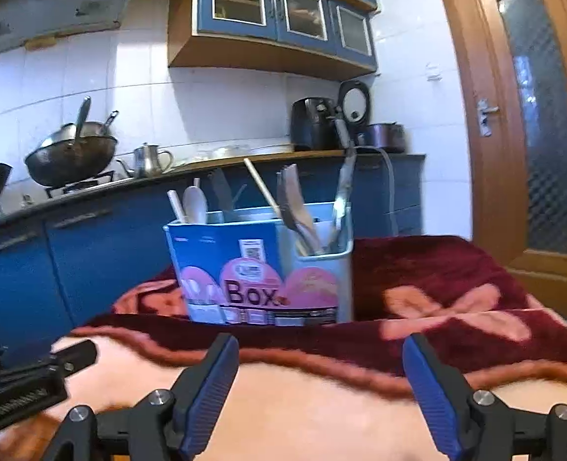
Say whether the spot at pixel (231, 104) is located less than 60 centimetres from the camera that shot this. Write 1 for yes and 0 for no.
0
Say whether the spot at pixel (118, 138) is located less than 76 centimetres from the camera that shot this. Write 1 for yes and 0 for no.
0
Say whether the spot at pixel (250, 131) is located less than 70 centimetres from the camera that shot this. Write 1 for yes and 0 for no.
0
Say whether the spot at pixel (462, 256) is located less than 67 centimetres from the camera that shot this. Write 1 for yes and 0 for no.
1
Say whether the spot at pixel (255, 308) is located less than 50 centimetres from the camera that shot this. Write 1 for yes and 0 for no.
1
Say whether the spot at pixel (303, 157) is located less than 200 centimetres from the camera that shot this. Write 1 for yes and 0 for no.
1
